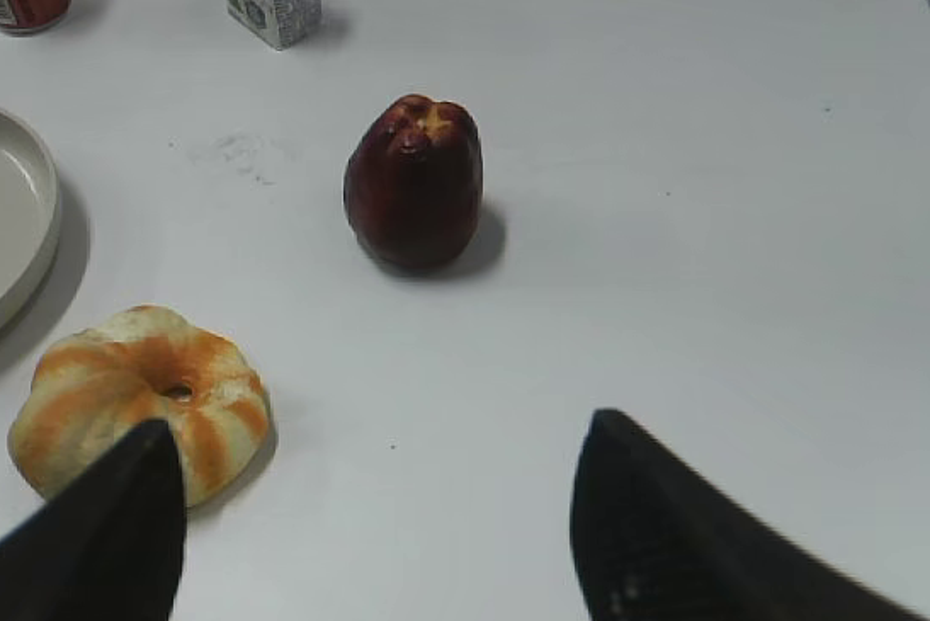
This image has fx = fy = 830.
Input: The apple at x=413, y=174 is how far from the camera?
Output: 0.385m, roughly.
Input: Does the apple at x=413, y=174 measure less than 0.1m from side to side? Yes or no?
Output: yes
